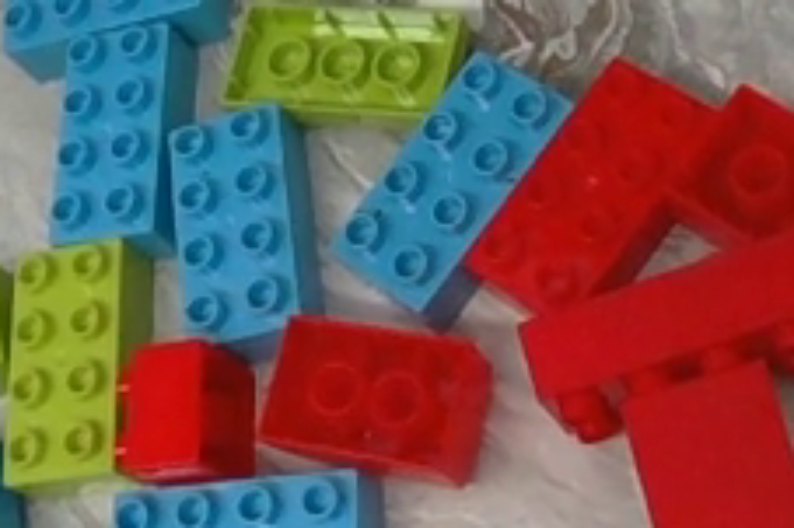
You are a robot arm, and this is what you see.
1. In a horizontally flipped print of this photo, which half, right or left, should you tell a friend to check for the loose legos?
Right.
2. If only the right half of the picture were blacked out, would the loose legos be mostly blacked out too?
No.
